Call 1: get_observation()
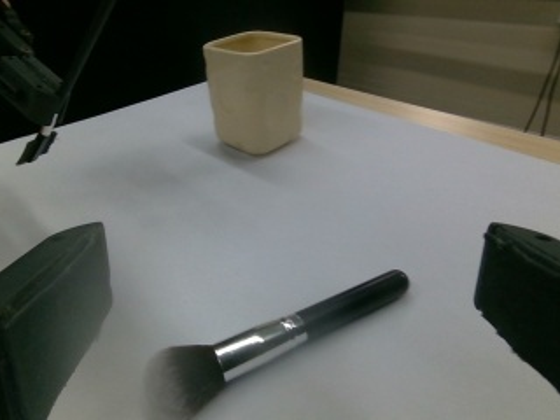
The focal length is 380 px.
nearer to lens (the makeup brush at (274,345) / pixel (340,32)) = makeup brush at (274,345)
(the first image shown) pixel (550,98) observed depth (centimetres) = 124
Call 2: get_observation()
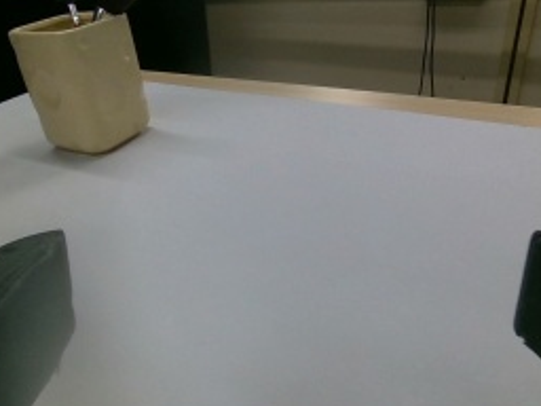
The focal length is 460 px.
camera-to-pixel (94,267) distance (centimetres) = 27
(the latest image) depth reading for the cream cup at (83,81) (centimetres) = 37
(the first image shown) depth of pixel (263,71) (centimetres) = 35
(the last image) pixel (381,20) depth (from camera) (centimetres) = 142
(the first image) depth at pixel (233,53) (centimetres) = 35
